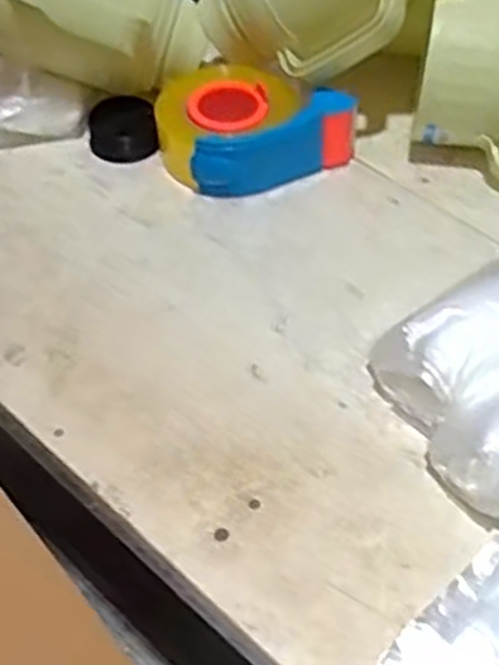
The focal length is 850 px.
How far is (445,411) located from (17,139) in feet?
1.641

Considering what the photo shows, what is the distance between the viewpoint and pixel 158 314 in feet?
2.246

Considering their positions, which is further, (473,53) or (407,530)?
(473,53)

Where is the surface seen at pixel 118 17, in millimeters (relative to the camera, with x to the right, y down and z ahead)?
(-115, -275, 769)

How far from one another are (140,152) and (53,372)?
0.908ft

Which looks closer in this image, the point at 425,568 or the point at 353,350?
the point at 425,568

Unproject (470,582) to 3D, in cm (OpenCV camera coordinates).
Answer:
(14.0, 15.8, 52.4)

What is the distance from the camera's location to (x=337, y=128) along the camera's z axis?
0.781 metres

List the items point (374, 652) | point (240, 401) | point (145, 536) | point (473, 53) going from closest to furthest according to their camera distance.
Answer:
point (374, 652), point (145, 536), point (240, 401), point (473, 53)

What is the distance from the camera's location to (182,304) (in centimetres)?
69.0

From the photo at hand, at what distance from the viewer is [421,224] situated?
0.768 m

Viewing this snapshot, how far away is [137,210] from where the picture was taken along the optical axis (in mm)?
767

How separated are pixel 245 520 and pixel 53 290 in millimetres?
267

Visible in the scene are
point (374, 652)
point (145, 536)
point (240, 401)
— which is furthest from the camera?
point (240, 401)

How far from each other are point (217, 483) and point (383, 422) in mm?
133

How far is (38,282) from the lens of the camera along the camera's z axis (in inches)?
28.15

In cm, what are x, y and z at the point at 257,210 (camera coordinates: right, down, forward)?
(0.7, -10.9, 76.8)

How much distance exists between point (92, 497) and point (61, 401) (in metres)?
0.087

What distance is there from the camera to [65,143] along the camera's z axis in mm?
829

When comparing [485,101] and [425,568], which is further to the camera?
[485,101]

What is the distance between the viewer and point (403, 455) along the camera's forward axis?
0.605 metres

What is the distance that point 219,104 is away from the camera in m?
0.787

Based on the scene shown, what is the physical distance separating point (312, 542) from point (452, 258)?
0.303 m
